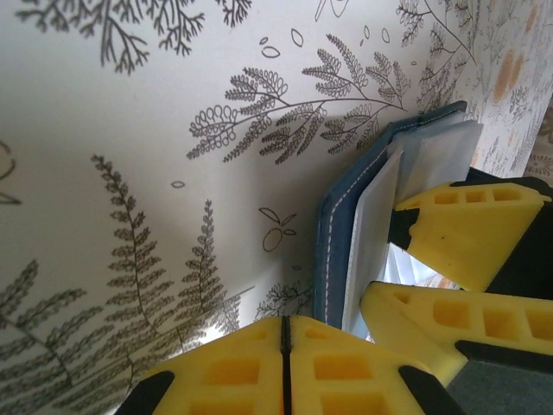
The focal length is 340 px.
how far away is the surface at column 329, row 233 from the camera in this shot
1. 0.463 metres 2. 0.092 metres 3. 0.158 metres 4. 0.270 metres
2
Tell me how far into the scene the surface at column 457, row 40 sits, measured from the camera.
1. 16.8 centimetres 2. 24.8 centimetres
1
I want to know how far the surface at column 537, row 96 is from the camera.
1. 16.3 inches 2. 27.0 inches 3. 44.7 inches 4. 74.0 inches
1
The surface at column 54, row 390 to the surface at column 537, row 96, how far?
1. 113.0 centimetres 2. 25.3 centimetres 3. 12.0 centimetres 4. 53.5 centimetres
4
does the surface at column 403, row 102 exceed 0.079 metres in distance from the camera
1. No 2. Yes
2
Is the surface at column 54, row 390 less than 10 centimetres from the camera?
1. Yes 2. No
1
